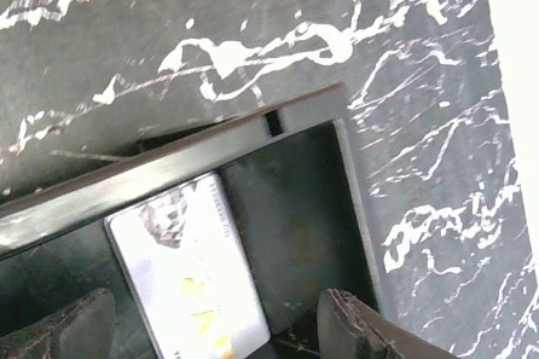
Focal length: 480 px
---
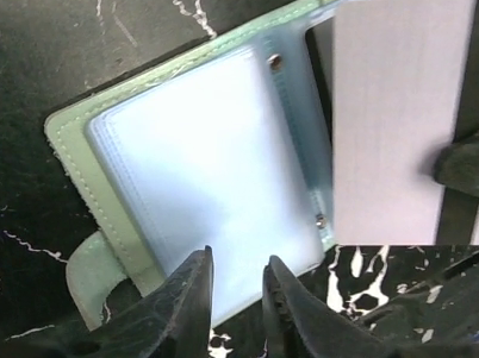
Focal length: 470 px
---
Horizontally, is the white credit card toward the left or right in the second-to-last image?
left
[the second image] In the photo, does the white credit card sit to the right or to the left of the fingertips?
right
